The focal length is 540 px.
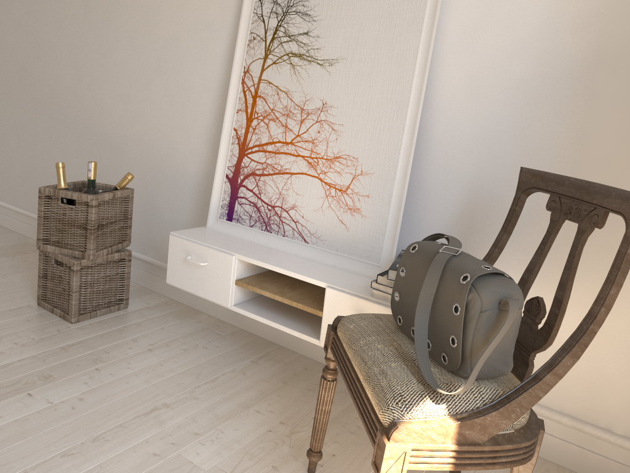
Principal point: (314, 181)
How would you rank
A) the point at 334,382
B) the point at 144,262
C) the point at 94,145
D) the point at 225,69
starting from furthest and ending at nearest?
the point at 94,145 → the point at 144,262 → the point at 225,69 → the point at 334,382

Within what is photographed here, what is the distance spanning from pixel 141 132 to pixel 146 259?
635mm

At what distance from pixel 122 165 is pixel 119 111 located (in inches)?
11.0

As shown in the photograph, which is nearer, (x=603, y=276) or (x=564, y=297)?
(x=564, y=297)

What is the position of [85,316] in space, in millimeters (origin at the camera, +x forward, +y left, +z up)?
(2276, 963, -566)

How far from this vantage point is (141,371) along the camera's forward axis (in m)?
1.92

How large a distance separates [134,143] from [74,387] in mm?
1296

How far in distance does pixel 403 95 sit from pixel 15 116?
270cm

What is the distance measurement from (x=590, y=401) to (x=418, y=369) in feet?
2.67

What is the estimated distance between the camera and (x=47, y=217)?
2271 millimetres

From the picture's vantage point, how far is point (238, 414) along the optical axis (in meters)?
1.73

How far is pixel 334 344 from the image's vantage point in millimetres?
1382

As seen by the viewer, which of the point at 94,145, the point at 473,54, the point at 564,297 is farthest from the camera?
the point at 94,145

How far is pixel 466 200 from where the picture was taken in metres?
1.78

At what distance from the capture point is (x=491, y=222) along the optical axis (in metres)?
1.74

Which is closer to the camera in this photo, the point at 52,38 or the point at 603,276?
the point at 603,276

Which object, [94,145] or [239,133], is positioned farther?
[94,145]

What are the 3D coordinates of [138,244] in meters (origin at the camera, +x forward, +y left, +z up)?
(2.77, 0.90, -0.32)

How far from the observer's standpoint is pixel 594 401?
1592 millimetres

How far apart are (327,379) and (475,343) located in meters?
0.52

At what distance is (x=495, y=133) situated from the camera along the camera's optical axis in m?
1.71

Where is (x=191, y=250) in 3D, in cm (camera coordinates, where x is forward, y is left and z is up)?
(205, 47, -26)

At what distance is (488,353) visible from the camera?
40.2 inches
